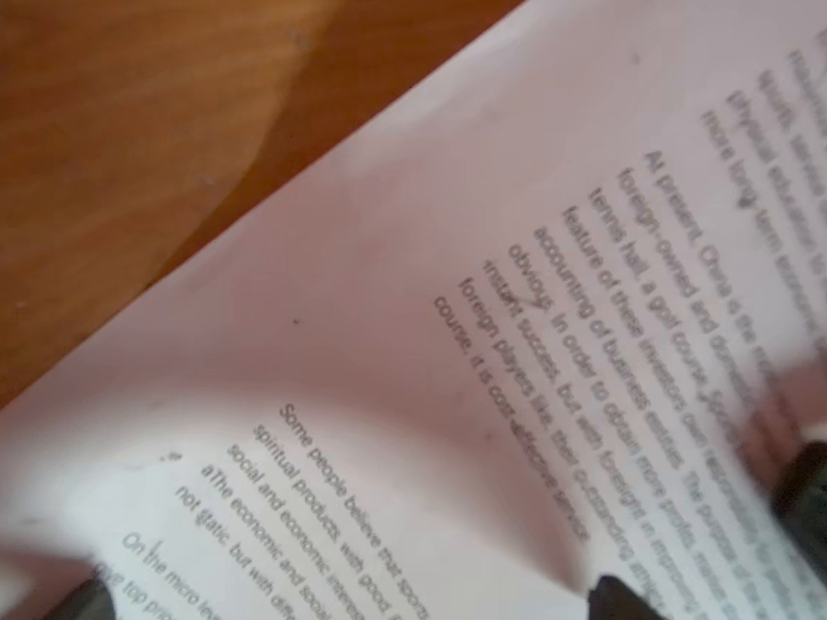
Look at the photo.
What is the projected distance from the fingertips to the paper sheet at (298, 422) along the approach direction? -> About 1.3 centimetres, forward only.
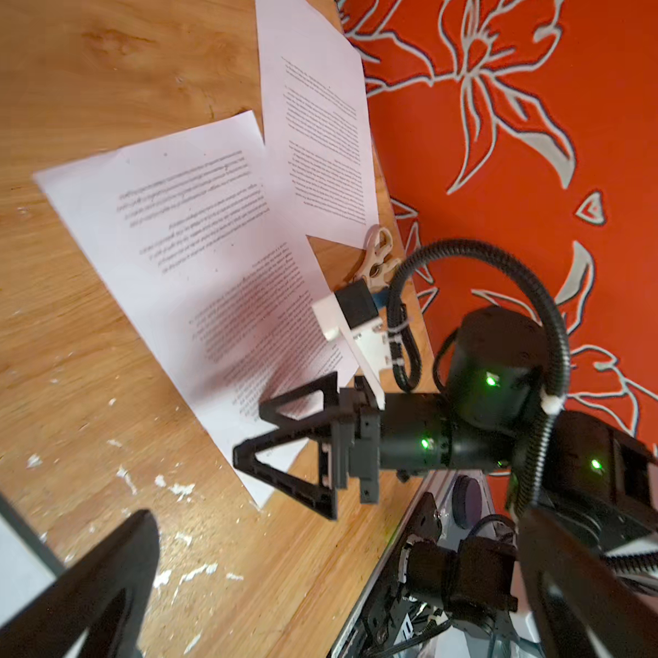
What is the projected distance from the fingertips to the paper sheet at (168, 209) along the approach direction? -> About 24.7 centimetres, forward only.
